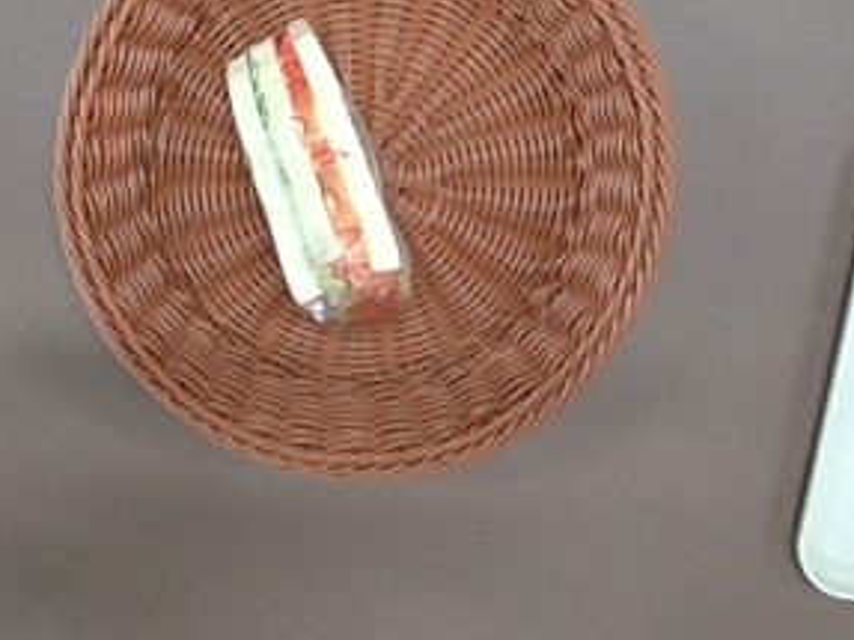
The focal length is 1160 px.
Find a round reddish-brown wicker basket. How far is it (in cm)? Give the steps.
Position in the image: (489, 49)
Edge pixels: (58, 165), (671, 165)
Span in the image = 671 - 58 = 613 px
Physical span ≈ 28.9 cm
Distance = focal length × physical span / span in the image = 1160 × 28.9 / 613 = 54.7 cm
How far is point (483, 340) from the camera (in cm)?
60.5
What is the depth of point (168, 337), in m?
0.585
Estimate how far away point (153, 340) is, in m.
0.576
